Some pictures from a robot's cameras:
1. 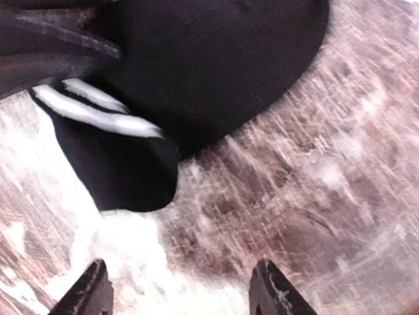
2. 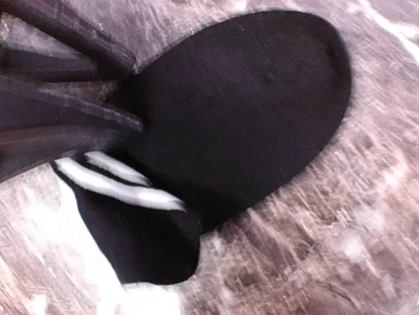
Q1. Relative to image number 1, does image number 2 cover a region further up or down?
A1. up

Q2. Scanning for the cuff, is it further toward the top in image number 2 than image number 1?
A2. no

